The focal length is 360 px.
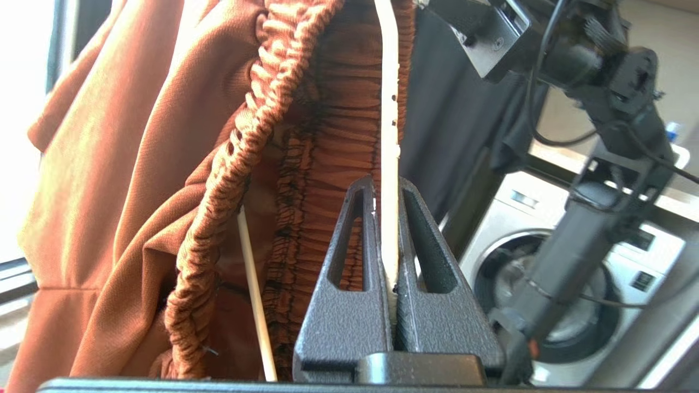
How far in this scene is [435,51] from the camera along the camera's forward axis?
0.689 meters

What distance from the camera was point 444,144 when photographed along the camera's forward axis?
0.708m

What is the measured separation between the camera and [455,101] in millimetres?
686

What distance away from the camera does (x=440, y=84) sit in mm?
693

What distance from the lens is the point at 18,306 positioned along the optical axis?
0.729 m
